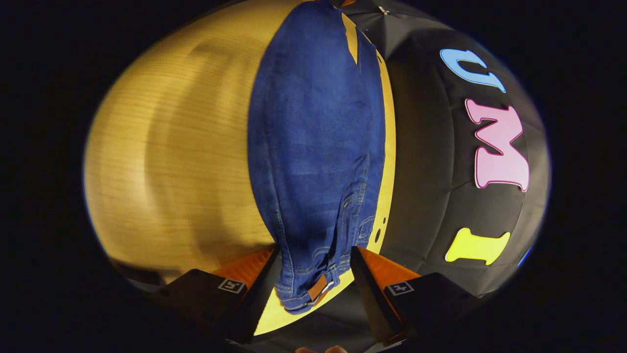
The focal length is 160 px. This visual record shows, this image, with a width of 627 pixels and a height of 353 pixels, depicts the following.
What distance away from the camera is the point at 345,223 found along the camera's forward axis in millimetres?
209

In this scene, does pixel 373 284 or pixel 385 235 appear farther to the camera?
pixel 385 235

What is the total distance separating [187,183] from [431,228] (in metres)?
0.66

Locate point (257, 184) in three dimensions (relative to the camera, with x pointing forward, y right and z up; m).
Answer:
(0.114, -0.043, -0.003)

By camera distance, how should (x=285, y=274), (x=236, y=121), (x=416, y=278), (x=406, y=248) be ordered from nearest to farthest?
(x=416, y=278), (x=236, y=121), (x=285, y=274), (x=406, y=248)

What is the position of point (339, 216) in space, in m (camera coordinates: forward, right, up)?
(0.193, 0.032, -0.053)

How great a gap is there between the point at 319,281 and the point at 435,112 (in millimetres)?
752

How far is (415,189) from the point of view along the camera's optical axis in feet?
1.67

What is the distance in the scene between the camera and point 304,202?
0.479 feet

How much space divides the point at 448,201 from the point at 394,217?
0.778 ft

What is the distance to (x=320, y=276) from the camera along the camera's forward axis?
16.4 cm

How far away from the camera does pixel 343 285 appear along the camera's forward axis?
31.1 cm

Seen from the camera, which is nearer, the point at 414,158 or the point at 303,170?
the point at 303,170

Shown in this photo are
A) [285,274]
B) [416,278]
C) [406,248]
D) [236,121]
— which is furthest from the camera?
[406,248]

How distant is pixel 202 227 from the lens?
82 millimetres

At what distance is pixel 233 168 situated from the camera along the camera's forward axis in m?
0.10

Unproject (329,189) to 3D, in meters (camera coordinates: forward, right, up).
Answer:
(0.171, 0.017, -0.012)

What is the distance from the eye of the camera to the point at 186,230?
7.3 centimetres

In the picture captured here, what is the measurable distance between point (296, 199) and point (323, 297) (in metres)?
0.18

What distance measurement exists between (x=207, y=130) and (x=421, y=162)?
64.2 cm

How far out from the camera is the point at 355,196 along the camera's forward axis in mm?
220

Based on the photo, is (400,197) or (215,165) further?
(400,197)

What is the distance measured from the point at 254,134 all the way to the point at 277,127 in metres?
0.02
